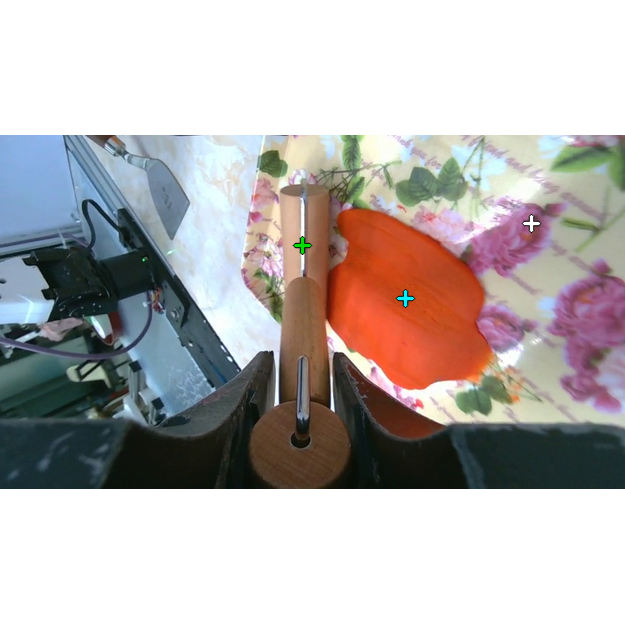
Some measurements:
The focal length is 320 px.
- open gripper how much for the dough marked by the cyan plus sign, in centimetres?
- 10.7 cm
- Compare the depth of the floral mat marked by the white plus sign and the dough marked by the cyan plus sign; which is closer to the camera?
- The floral mat
